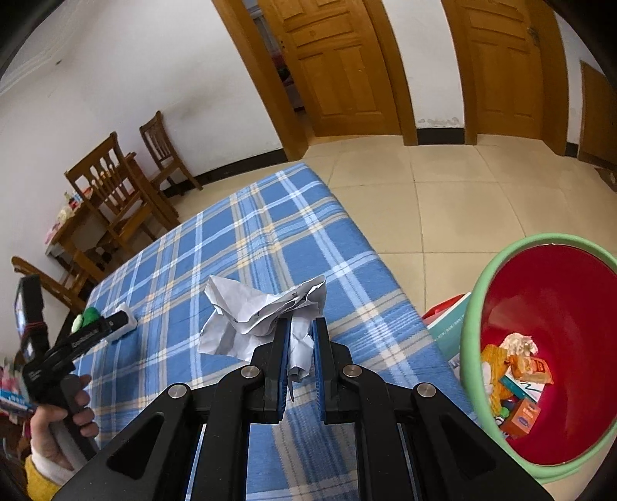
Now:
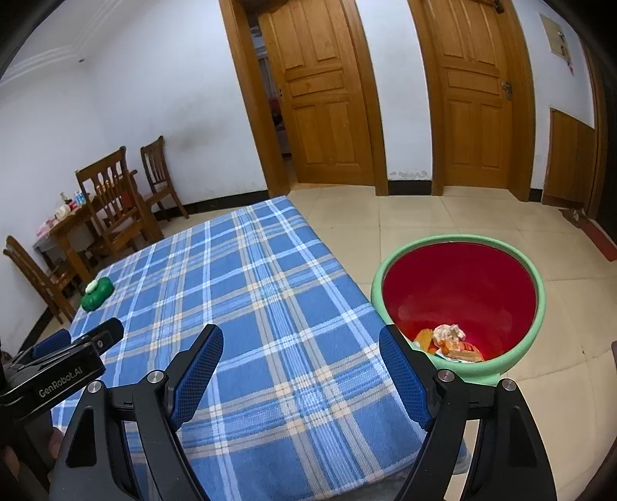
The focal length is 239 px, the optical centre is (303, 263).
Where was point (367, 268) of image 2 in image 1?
[406, 233]
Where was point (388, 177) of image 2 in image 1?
[417, 125]
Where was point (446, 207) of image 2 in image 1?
[484, 158]
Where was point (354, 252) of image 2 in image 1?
[389, 213]
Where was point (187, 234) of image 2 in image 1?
[176, 235]
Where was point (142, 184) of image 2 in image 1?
[146, 163]
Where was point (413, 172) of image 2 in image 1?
[444, 119]
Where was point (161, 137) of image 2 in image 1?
[158, 112]
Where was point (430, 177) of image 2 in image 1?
[462, 125]
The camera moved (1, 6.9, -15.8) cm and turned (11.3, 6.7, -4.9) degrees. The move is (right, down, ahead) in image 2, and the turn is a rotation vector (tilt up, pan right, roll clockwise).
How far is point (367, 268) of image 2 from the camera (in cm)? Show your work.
In image 1: (406, 233)
Lens distortion: too large to triangulate
Depth by eye ≈ 111.8 cm
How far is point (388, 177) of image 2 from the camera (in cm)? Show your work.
In image 1: (417, 125)
Lens distortion: too large to triangulate
Depth by eye ≈ 161.9 cm
